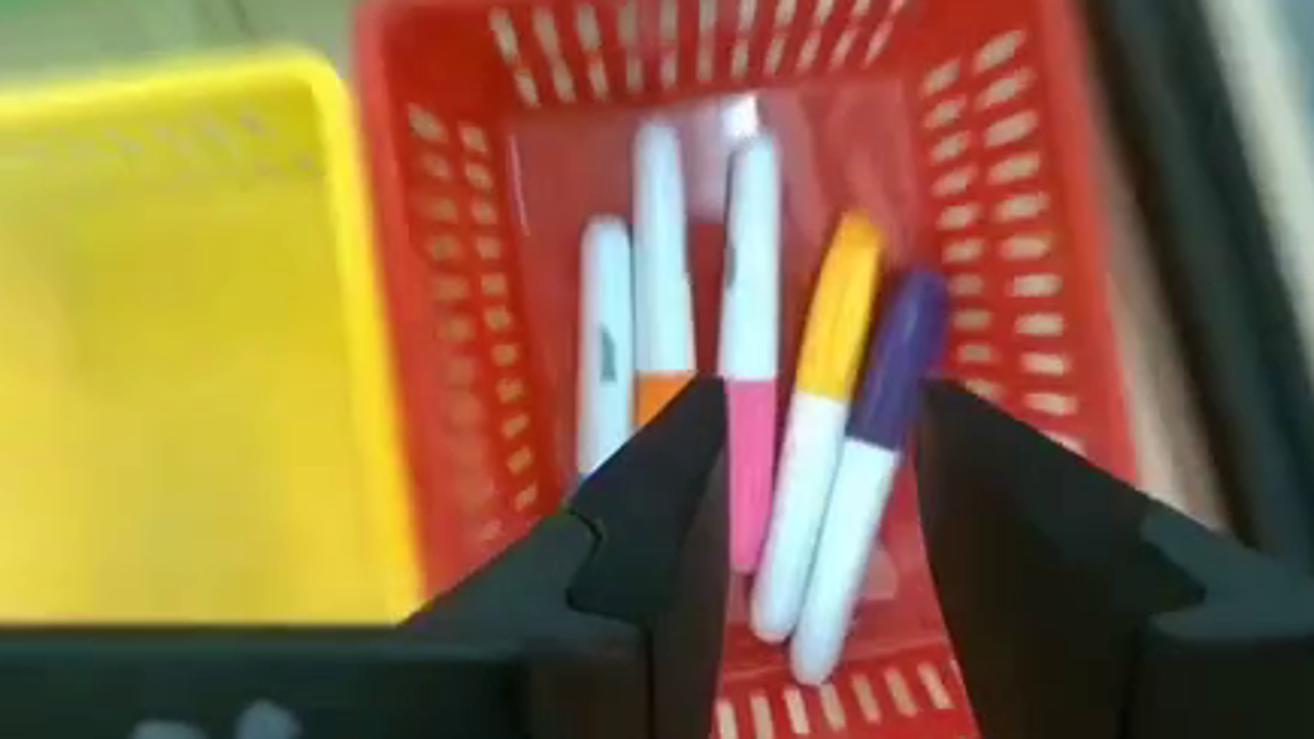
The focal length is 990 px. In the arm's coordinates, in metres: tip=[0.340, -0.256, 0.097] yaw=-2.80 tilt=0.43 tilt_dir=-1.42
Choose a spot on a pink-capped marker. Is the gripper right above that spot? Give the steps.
Pink-capped marker: at (746, 340)
Where the gripper would land: (742, 365)
Gap right in the picture ≈ 0.001 m
Gap up in the picture ≈ 0.005 m
Picture right, in the arm's axes = (cos(yaw), sin(yaw)) = (cos(-2.80), sin(-2.80)) = (-0.942, -0.335)
Picture up, in the arm's axes = (-sin(yaw), cos(yaw)) = (0.335, -0.942)
Move = gap right × picture right + gap up × picture up = 0.001 × (-0.942, -0.335) + 0.005 × (0.335, -0.942) = (0.001, -0.005) m
Target = tip + move = (0.340, -0.256) + (0.001, -0.005) = (0.341, -0.261) m
Length of the move = √(0.001² + (-0.005)²) = 0.005 m
Lined up (within 0.02 m)? 0.005 < 0.02, so yes
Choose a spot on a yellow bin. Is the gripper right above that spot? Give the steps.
Yellow bin: at (74, 401)
Where the gripper would land: (742, 365)
Gap right in the picture ≈ -0.134 m
Gap up in the picture ≈ -0.007 m
Picture right, in the arm's axes = (cos(yaw), sin(yaw)) = (cos(-2.80), sin(-2.80)) = (-0.942, -0.335)
Picture up, in the arm's axes = (-sin(yaw), cos(yaw)) = (0.335, -0.942)
Move = gap right × picture right + gap up × picture up = -0.134 × (-0.942, -0.335) + (-0.007) × (0.335, -0.942) = (0.124, 0.051) m
Target = tip + move = (0.340, -0.256) + (0.124, 0.051) = (0.464, -0.205) m
Length of the move = √(0.124² + 0.051²) = 0.134 m
Lined up (within 0.02 m)? 0.134 ≥ 0.02, so no
